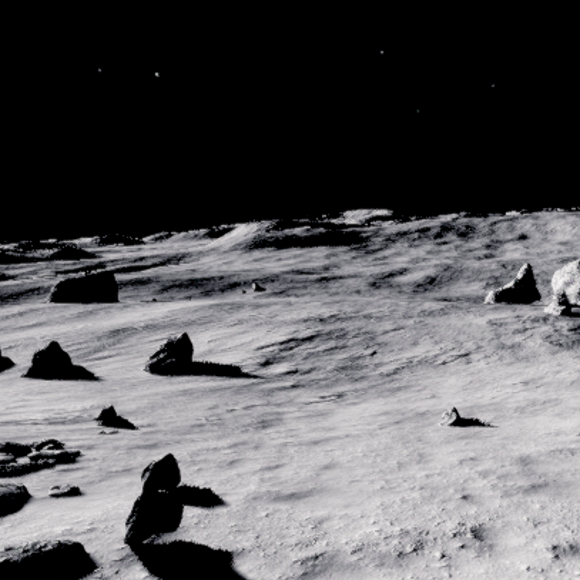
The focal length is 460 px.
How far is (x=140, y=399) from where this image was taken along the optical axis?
2068cm

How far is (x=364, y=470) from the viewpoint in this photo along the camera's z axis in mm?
9271

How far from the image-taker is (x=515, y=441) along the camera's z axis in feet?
36.2

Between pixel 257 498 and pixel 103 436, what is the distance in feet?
24.7

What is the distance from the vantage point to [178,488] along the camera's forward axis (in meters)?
8.80

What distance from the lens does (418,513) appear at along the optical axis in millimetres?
6883

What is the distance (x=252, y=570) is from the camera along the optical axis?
217 inches

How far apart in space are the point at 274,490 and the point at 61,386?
21340mm

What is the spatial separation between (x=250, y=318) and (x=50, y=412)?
30.7 m

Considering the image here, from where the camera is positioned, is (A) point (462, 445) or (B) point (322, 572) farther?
(A) point (462, 445)

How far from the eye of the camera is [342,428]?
14052 millimetres

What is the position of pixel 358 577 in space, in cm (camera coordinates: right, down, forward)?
(78, 310, 518)

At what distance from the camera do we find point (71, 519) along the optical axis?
722 centimetres

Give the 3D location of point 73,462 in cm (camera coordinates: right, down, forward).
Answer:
(-459, 370, 1101)

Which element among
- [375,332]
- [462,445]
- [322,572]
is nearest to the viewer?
[322,572]

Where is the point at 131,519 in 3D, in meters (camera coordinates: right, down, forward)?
(-1.82, 2.71, 5.99)

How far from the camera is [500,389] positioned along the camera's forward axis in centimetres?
1840

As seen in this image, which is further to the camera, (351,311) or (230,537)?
(351,311)

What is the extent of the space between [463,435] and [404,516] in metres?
5.92

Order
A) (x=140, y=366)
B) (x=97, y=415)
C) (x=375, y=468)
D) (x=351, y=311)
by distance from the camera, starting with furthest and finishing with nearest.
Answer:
(x=351, y=311) → (x=140, y=366) → (x=97, y=415) → (x=375, y=468)

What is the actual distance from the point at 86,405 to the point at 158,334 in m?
25.7

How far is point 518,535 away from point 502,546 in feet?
1.48

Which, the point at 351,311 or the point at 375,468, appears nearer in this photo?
the point at 375,468
